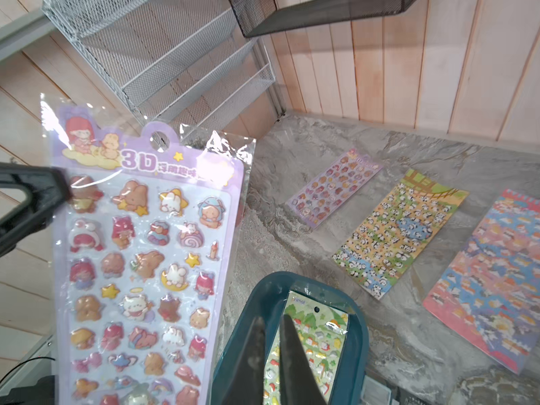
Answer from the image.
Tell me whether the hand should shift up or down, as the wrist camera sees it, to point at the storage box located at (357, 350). Down.
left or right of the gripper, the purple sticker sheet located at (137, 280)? Left.
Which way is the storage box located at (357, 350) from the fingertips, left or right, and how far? 108 mm to the right.
